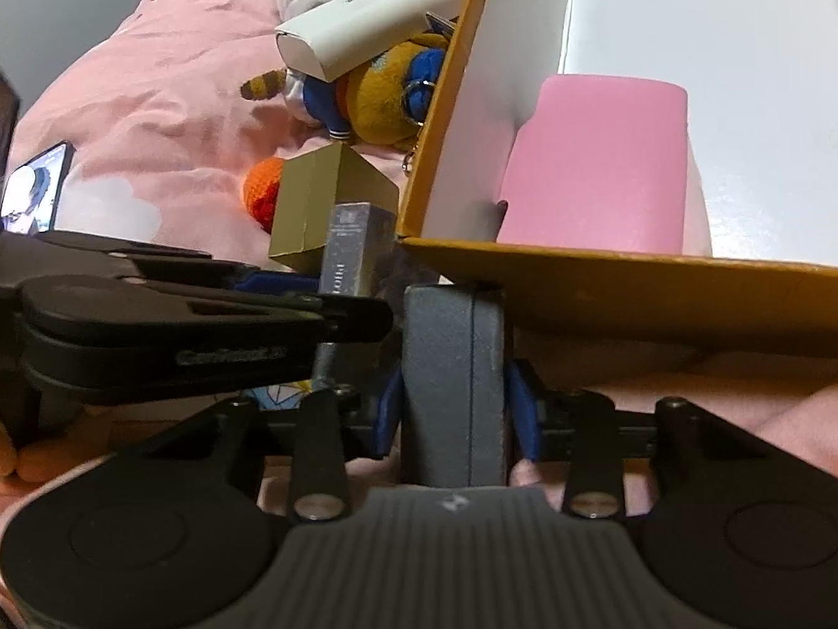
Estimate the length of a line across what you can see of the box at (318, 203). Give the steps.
Physical span ≈ 6.9 cm
Endpoints: (270, 241), (371, 164)
Span in pixels = sqrt((371 - 270)^2 + (241 - 164)^2) = 127 px
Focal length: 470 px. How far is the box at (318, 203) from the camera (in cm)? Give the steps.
Depth = focal length * physical span / span in pixels = 470 * 6.9 / 127 = 25.5 cm
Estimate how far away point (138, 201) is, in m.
0.225
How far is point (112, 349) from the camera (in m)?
0.081
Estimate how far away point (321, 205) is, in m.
0.229
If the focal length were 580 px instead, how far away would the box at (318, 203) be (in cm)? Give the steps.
Depth = focal length * physical span / span in pixels = 580 * 6.9 / 127 = 31.5 cm
